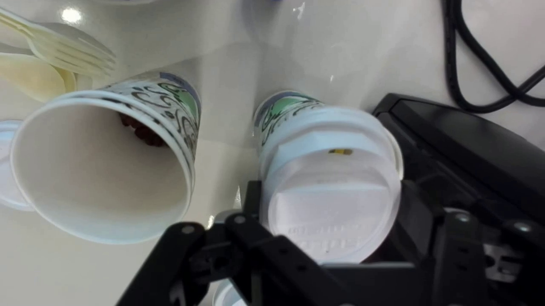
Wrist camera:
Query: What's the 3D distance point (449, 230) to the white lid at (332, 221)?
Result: 60 mm
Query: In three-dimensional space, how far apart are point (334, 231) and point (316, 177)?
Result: 35 mm
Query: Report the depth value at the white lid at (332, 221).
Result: 158 mm
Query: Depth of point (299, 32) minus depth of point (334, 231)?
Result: 94 mm
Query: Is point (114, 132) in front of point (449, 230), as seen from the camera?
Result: nope
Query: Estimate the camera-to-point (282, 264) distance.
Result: 88 mm
